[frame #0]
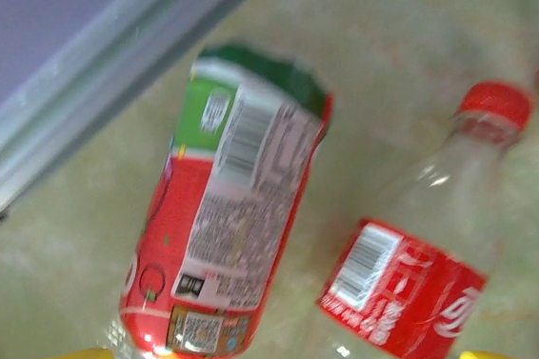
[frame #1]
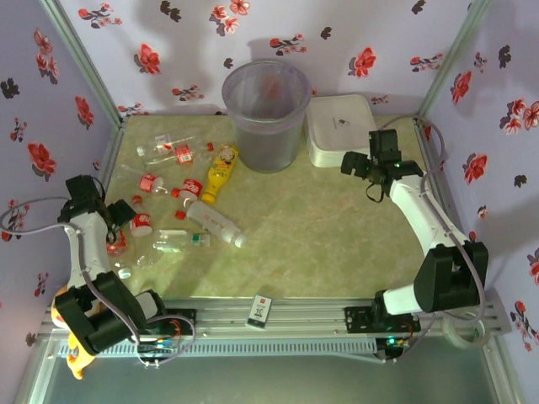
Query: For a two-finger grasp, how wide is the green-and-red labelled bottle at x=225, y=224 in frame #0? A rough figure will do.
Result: Approx. 55 mm
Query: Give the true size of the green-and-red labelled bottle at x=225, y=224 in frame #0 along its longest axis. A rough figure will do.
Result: Approx. 118 mm
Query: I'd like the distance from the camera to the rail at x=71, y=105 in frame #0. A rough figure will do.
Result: Approx. 195 mm
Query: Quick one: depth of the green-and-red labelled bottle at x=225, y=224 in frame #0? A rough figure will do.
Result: Approx. 138 mm
